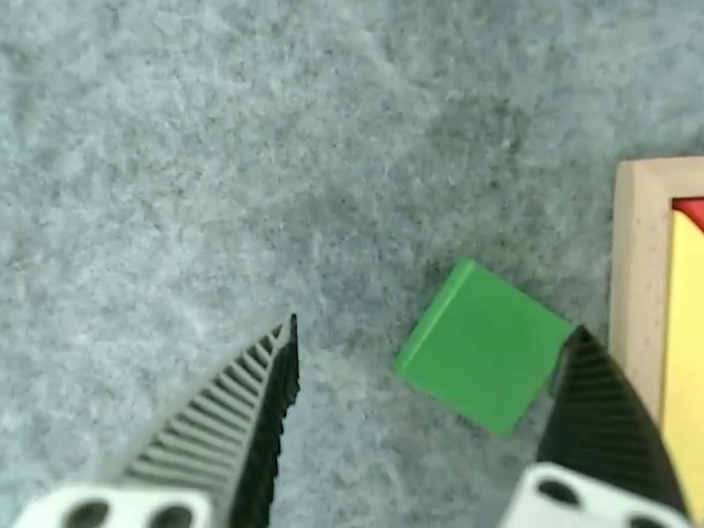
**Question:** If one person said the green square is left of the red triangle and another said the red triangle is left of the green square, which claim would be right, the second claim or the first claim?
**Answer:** The first claim

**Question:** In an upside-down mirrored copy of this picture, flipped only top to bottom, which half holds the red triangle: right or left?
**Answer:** Right

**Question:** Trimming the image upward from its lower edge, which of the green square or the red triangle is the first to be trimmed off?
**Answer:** The green square

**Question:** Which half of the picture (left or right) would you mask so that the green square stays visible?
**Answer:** Left

